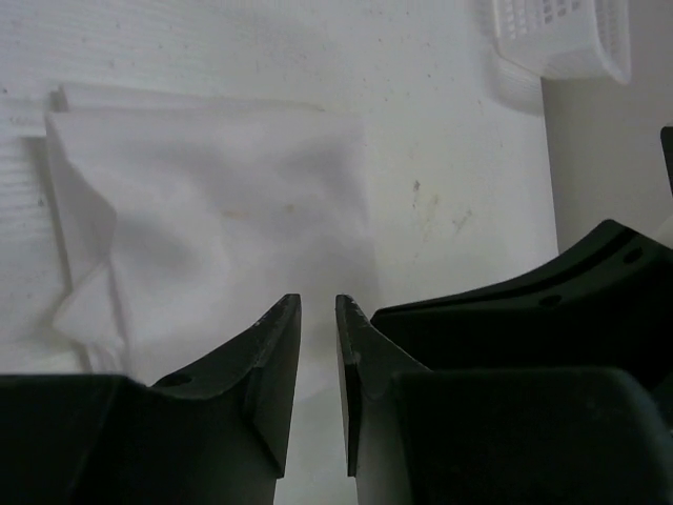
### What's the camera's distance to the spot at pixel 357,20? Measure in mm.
300 millimetres

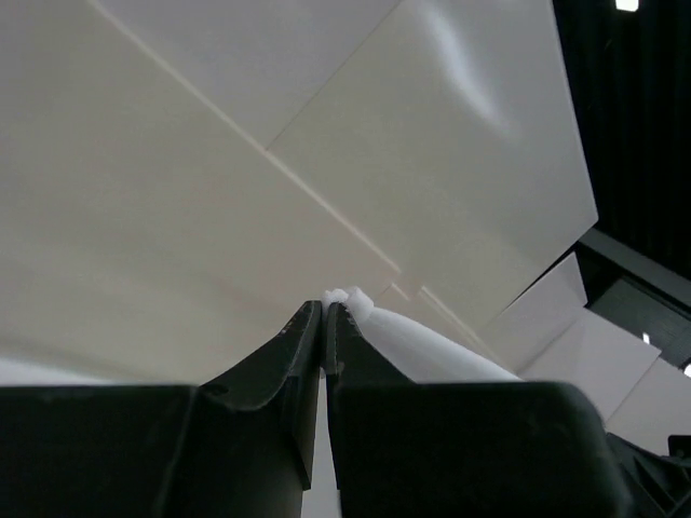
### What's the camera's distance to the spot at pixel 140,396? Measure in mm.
34 millimetres

